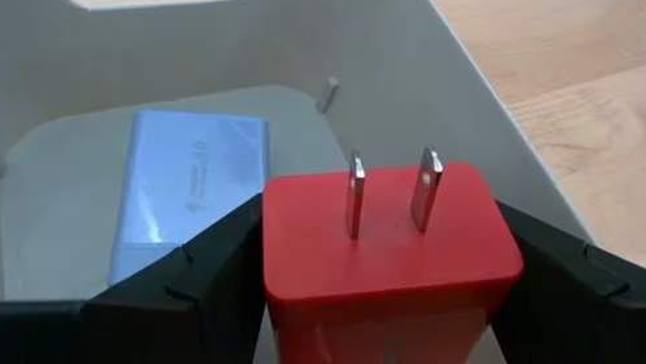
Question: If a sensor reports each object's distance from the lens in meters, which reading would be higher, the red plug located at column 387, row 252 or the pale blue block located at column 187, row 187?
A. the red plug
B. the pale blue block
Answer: B

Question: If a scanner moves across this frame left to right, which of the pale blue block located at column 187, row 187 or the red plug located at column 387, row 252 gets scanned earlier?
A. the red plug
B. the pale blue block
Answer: B

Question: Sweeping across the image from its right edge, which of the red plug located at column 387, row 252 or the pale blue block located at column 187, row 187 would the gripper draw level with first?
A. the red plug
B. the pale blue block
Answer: A

